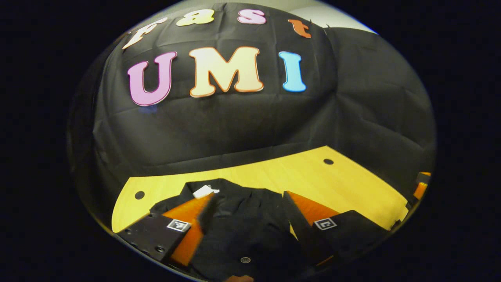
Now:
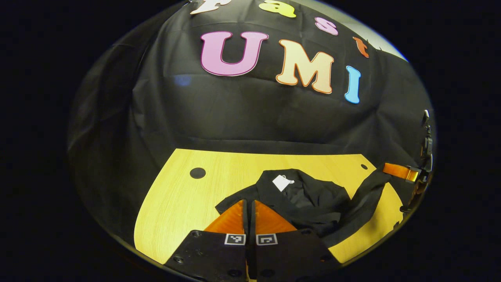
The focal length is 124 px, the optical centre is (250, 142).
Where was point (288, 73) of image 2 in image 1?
[202, 83]
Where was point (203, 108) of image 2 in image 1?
[144, 137]
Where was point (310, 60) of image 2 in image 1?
[227, 60]
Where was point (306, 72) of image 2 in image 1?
[223, 75]
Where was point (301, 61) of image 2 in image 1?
[216, 65]
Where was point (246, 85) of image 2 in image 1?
[170, 108]
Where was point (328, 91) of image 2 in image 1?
[259, 87]
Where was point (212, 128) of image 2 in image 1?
[157, 154]
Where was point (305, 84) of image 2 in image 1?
[225, 88]
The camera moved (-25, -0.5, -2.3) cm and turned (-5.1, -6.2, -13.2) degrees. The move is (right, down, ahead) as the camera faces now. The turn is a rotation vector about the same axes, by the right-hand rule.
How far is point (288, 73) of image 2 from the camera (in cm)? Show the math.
In image 1: (202, 83)
Lens distortion: too large to triangulate
Depth by eye ≈ 46.4 cm
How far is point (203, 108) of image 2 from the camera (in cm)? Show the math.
In image 1: (144, 137)
Lens distortion: too large to triangulate
Depth by eye ≈ 54.1 cm
